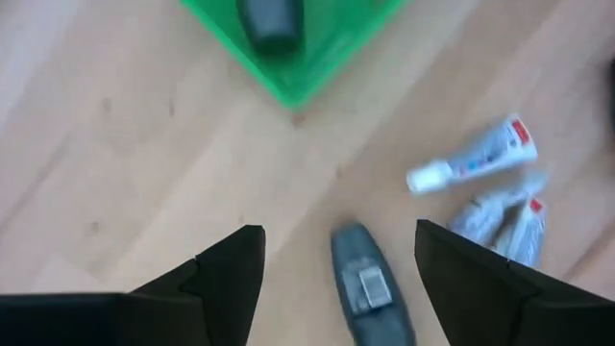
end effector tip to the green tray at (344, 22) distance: 185 mm
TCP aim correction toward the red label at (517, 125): 145 mm right and 12 mm up
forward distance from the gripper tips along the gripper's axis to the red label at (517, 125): 134 mm
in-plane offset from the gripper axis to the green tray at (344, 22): 15 mm right and 85 mm up
